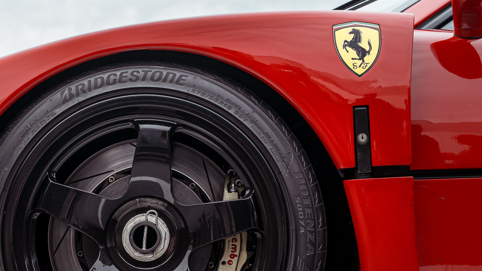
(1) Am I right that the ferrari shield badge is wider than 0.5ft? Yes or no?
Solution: No.
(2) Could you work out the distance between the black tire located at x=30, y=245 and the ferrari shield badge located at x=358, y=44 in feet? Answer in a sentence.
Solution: Taking depth into account, the black tire located at x=30, y=245 and the ferrari shield badge located at x=358, y=44 are 2.2ft apart.
